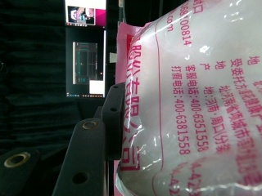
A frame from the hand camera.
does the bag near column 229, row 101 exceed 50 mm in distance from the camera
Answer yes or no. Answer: yes
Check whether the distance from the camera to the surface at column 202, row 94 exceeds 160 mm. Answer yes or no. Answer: no
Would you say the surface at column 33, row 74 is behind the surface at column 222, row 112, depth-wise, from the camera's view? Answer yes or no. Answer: yes
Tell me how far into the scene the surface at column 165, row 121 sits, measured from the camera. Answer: 89 mm
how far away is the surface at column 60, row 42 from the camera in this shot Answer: 2181 mm
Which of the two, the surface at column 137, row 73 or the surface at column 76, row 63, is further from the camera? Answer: the surface at column 76, row 63
